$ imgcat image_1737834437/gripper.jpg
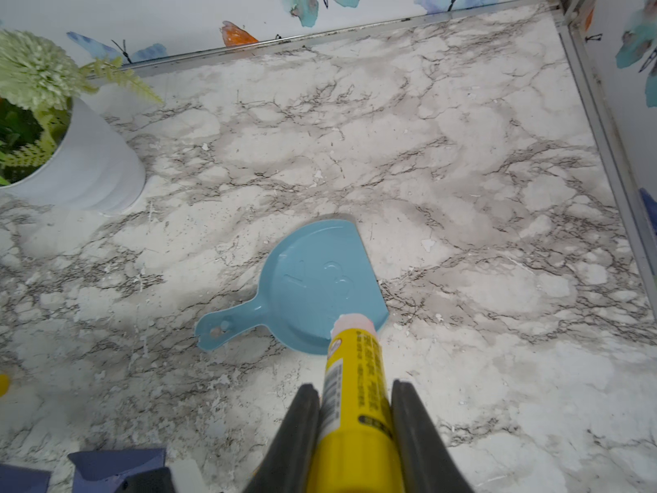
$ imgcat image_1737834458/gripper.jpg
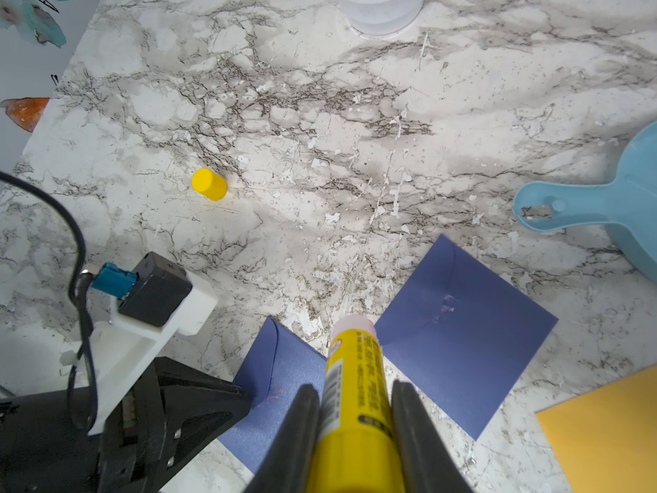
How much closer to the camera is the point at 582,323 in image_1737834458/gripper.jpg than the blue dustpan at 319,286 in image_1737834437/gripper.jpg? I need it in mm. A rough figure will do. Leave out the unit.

131

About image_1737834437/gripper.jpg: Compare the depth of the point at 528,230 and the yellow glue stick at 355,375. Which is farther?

point at 528,230

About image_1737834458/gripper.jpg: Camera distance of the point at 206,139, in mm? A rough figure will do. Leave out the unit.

346

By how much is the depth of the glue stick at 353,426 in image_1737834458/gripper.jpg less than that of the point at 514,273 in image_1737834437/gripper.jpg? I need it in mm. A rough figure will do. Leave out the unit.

226

